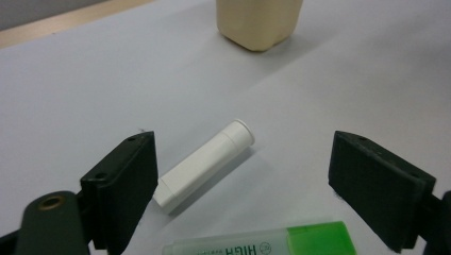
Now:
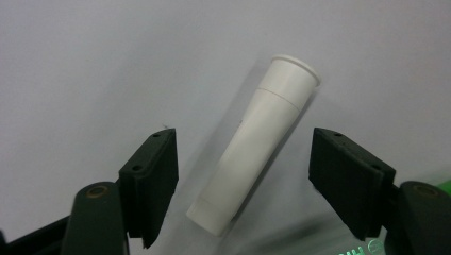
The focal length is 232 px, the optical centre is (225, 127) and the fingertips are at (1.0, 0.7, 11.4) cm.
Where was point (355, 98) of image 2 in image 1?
[278, 162]
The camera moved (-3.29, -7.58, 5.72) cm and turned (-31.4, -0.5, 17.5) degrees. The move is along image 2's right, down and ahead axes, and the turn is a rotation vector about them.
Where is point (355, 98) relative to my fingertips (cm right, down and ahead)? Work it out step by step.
Match in image 1: (278, 162)
Lens distortion: small
Corrected for the turn = (278, 162) rotated by (31.4, 0.5, -17.5) degrees = (273, 11)
Parallax in y = 11 - 98 = -87 px
Pixels from centre = 11 - 127 = -116 px
Depth = (focal length * move down - pixels from centre * move ahead) / parallax = (232 * (-7.58) - (-116) * 5.72) / (-87) = (-1758.56 - (-663.52)) / (-87) = -1095.04 / (-87) = 12.6 cm
Right of the camera = (x - centre x) * depth / focal length = (355 - 225) * 12.6 / 232 = 7.1 cm
Down from the camera = (y - centre y) * depth / focal length = (98 - 127) * 12.6 / 232 = -1.6 cm
Offset = (right, down, depth) - fingertips = (7.1, -1.6, 12.6) - (1.0, 0.7, 11.4) = (6.1, -2.3, 1.2) cm
Would closing now pinch that exact spot? no
